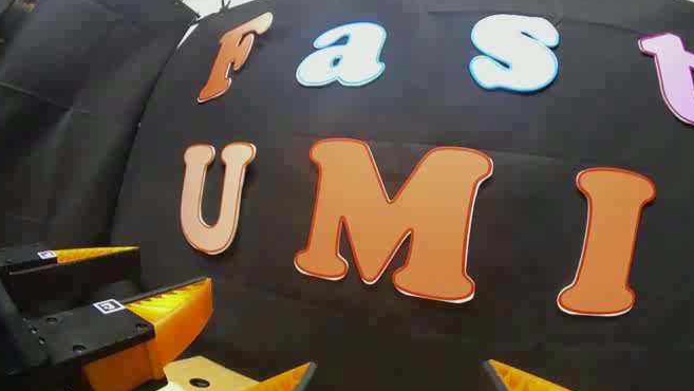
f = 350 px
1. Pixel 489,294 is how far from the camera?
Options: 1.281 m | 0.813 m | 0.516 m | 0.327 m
0.516 m
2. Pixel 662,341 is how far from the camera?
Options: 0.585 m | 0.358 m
0.358 m
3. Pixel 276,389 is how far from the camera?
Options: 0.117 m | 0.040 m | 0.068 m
0.117 m
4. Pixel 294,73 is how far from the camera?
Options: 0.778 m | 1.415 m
0.778 m
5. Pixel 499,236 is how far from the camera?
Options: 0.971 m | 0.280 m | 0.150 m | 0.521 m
0.521 m
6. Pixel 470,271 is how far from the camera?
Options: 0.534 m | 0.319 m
0.534 m
